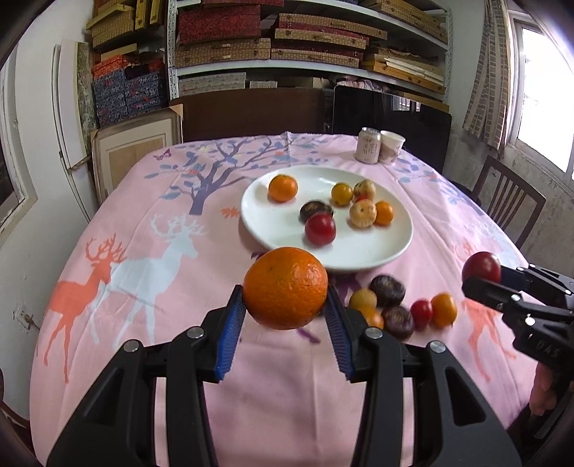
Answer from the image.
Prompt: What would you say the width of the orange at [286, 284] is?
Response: around 0.043 meters

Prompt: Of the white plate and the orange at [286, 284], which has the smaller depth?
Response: the orange

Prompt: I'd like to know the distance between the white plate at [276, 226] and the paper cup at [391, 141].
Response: around 0.424 meters

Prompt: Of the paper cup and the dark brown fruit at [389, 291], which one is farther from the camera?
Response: the paper cup

